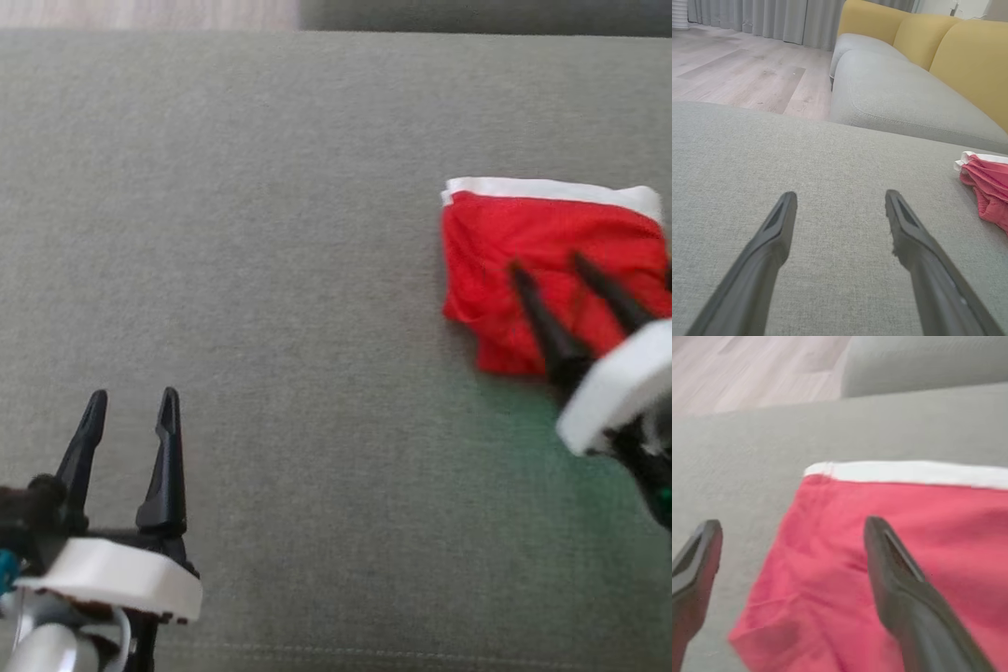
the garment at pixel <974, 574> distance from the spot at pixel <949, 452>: 5 inches
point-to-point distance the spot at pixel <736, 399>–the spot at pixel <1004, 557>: 52 inches
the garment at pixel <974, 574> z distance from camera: 6 inches
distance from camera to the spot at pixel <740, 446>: 14 inches
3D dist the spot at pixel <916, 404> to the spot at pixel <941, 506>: 7 inches
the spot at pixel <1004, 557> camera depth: 6 inches
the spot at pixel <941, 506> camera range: 7 inches
